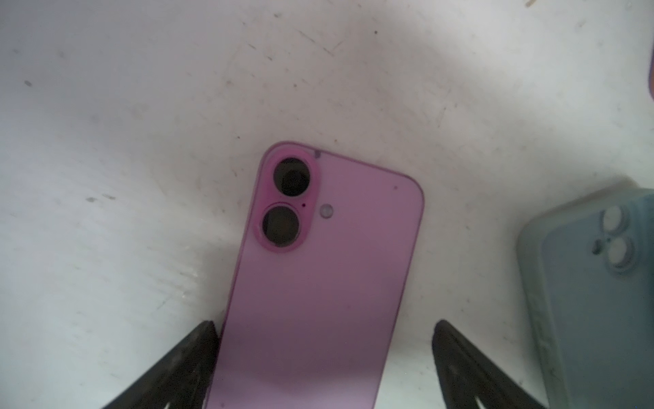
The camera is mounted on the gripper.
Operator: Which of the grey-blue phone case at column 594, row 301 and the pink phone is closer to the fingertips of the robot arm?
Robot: pink phone
